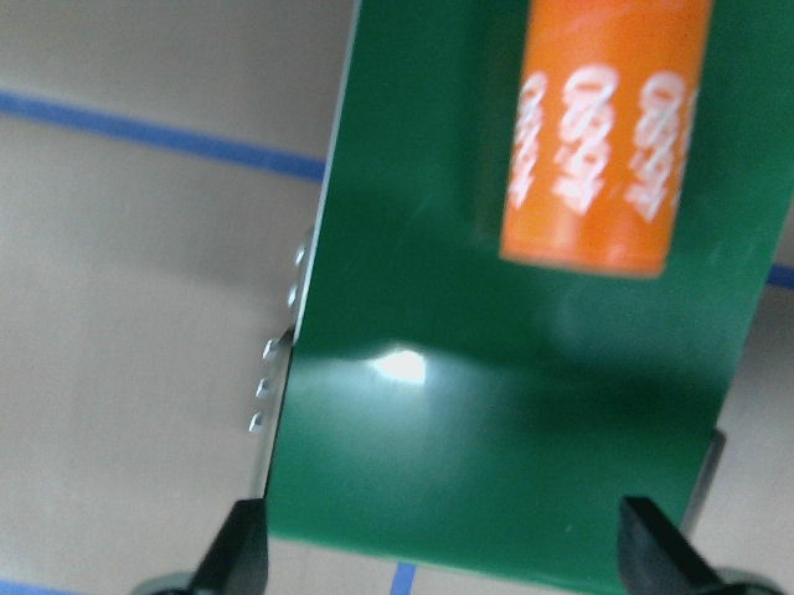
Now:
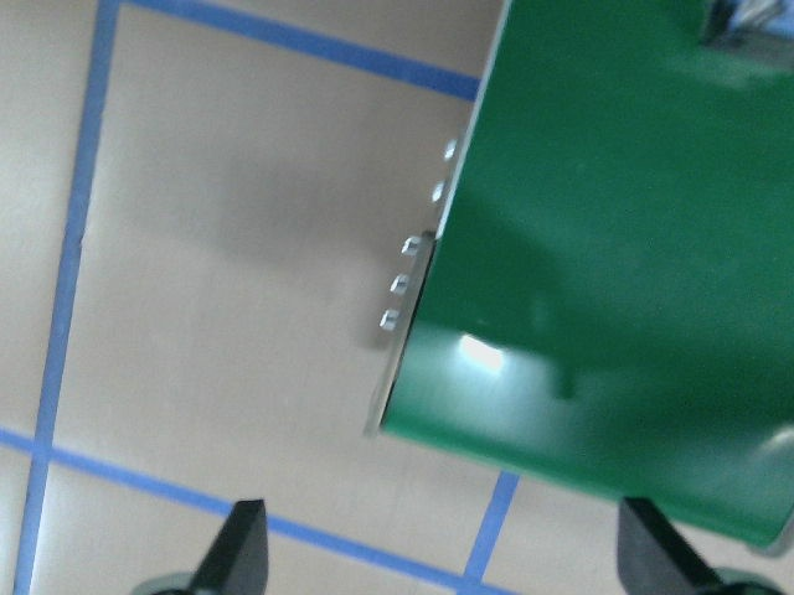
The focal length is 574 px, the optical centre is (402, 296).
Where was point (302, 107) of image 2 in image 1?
[159, 205]
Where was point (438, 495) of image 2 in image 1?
[344, 578]
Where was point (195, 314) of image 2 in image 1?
[68, 423]
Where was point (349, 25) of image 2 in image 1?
[200, 121]
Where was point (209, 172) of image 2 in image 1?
[67, 278]
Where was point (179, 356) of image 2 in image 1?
[55, 469]
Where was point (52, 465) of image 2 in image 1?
out of view
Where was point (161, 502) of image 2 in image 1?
out of view
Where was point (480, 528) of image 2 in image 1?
out of view
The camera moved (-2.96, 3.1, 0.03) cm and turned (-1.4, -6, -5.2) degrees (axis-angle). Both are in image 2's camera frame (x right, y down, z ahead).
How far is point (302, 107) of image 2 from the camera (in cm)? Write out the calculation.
In image 1: (159, 205)
Lens distortion: small
Without the rotation = (159, 205) rotated by (1.4, 6, 5.2) degrees = (236, 176)
Parallax in y = 176 - 107 = 69 px
Pixels from centre = 176 - 296 = -120 px
Depth = (focal length · move down - pixels from centre · move ahead) / parallax = (574 · 3.1 - (-120) · 0.03) / 69 = (1779.4 - (-3.6)) / 69 = 1783 / 69 = 25.8 cm
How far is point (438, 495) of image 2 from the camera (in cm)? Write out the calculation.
In image 1: (344, 578)
Lens distortion: small
Without the rotation = (344, 578) rotated by (1.4, 6, 5.2) degrees = (380, 555)
Parallax in y = 555 - 495 = 60 px
Pixels from centre = 555 - 296 = 259 px
Depth = (focal length · move down - pixels from centre · move ahead) / parallax = (574 · 3.1 - 259 · 0.03) / 60 = (1779.4 - 7.77) / 60 = 1771.63 / 60 = 29.5 cm
